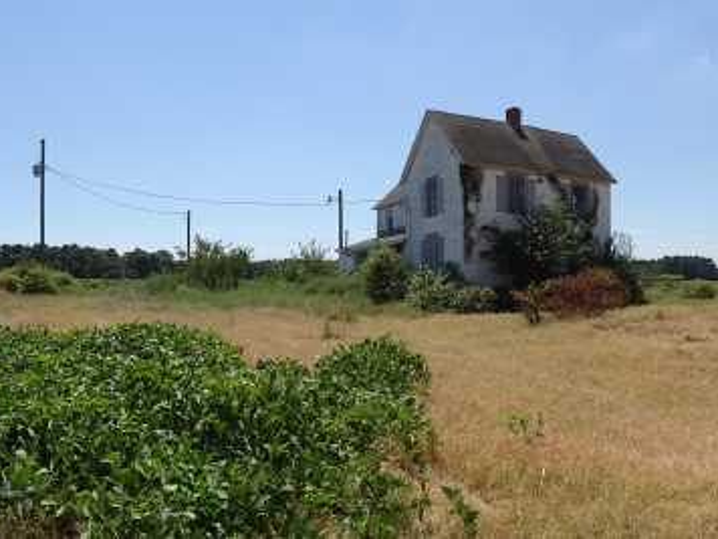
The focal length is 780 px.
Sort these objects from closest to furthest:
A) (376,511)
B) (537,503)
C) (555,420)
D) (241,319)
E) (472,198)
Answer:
(376,511) → (537,503) → (555,420) → (241,319) → (472,198)

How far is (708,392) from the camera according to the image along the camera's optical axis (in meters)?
9.98

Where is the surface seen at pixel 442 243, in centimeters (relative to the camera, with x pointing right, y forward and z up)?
(327, 3083, 103)

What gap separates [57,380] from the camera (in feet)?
19.8

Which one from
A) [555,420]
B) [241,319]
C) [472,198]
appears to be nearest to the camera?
[555,420]

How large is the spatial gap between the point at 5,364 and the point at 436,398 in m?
4.80

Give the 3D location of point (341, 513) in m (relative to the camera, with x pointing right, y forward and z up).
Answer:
(-0.10, 4.32, -1.35)

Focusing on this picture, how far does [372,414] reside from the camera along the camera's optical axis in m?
6.00

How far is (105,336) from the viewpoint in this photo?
10136 mm

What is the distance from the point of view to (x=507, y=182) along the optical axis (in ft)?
99.9

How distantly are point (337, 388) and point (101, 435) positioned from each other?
2.81 metres

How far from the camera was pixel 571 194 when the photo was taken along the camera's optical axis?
32010mm

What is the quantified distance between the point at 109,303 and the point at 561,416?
2206 cm

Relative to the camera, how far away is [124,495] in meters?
3.70

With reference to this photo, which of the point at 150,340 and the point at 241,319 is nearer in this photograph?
the point at 150,340

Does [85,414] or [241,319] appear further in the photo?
[241,319]

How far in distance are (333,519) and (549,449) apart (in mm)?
2850

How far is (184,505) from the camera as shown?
3.66 m

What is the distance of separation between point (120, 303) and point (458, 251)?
41.2 feet

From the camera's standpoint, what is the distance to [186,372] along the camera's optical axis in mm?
6469

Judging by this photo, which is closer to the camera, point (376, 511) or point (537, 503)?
point (376, 511)

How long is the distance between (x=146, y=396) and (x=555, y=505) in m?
3.02

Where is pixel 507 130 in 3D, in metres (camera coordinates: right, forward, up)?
(6.17, 32.94, 5.81)
